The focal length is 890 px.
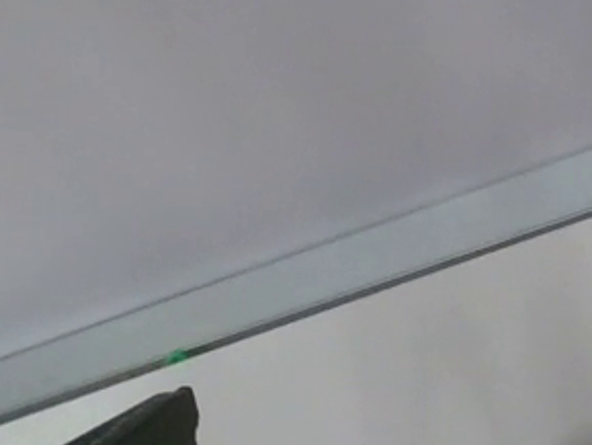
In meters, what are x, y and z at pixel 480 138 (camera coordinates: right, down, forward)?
(0.055, -0.025, 0.261)

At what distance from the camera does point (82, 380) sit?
33.3cm

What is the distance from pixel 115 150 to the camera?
0.232 meters

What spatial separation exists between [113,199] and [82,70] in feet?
0.194

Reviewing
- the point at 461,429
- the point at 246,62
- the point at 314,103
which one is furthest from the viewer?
the point at 461,429

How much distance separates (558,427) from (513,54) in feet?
0.369

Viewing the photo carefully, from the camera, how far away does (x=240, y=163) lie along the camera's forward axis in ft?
0.818

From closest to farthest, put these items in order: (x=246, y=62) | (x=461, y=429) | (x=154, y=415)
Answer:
(x=154, y=415) < (x=246, y=62) < (x=461, y=429)

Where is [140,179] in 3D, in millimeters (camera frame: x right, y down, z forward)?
(-40, -11, 247)

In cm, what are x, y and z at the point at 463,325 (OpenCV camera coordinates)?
(5.4, 3.3, 28.0)

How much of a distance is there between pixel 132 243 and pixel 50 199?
38 mm

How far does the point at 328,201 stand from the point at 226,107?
67mm

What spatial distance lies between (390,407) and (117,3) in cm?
15.4

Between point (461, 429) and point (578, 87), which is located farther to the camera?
point (461, 429)

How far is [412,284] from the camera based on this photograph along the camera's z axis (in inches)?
11.49

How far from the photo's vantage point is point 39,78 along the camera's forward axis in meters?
0.200

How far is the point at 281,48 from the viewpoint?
0.673 ft

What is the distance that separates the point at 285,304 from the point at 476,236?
7.0 cm

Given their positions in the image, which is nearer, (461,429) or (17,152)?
(17,152)

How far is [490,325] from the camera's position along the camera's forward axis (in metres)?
0.276

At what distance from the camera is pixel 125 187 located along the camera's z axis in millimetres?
249

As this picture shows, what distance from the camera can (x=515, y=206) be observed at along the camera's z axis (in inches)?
11.32

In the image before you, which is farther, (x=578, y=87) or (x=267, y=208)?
(x=267, y=208)
